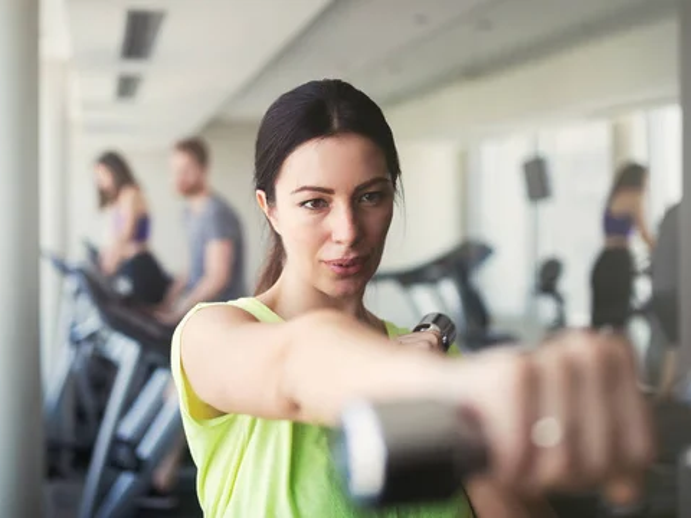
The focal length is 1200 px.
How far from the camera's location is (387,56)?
592 cm

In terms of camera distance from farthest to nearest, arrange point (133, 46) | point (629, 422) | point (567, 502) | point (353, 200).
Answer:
point (133, 46) > point (567, 502) > point (353, 200) > point (629, 422)

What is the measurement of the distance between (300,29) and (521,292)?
1.69 metres

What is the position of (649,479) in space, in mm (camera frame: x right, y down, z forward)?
(102, 74, 404)

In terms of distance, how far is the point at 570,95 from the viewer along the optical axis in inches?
203

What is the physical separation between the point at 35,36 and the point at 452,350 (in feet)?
8.19

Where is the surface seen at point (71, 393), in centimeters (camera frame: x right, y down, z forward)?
(-143, 70, 625)

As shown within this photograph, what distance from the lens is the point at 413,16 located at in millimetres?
5735

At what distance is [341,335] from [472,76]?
5.65 meters

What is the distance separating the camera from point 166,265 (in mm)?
17990

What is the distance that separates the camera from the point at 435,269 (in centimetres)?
630

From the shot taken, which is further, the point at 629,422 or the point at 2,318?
the point at 2,318

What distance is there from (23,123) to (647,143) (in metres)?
2.32

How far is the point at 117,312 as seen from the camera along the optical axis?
424 centimetres

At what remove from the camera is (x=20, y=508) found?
328cm

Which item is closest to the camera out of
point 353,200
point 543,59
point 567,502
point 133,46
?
point 353,200

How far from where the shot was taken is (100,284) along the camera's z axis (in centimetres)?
449

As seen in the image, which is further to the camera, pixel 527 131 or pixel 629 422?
pixel 527 131

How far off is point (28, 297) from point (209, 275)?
3.49ft

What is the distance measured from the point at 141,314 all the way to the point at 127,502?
716 millimetres

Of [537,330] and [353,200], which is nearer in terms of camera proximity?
[353,200]

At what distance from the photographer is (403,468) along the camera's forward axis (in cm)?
34

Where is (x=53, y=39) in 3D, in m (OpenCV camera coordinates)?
(-2.23, -1.68, 9.13)
